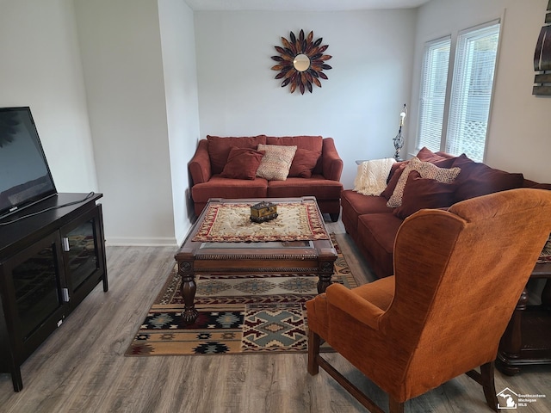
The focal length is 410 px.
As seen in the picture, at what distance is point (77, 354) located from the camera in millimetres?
2379

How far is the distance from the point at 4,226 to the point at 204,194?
243 centimetres

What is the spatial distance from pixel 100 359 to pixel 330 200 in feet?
9.79

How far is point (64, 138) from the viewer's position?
3.34m

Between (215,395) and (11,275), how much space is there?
115 cm

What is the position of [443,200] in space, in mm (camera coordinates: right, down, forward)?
(1283, -49, 3141)

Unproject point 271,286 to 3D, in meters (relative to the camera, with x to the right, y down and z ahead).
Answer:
(-0.03, 0.62, 3.23)

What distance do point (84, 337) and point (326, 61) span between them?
4.22 metres

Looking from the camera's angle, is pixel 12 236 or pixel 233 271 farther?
pixel 233 271

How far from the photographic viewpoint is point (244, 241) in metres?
2.71

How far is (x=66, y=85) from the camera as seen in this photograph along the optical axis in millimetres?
3389

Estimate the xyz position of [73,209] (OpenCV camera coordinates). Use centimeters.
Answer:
(-125, 2, 255)

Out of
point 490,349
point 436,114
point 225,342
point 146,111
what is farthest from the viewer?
point 436,114

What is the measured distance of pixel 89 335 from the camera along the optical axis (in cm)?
258

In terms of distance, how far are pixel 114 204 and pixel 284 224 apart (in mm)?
1935

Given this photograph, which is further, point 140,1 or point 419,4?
point 419,4

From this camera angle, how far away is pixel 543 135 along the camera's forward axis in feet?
9.09

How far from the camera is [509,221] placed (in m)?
1.43

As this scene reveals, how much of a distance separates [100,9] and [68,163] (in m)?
1.37

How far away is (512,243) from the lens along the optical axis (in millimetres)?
1491

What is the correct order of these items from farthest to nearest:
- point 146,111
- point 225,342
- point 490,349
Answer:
point 146,111, point 225,342, point 490,349

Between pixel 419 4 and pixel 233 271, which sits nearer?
pixel 233 271

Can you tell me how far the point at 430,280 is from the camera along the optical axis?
1395 millimetres
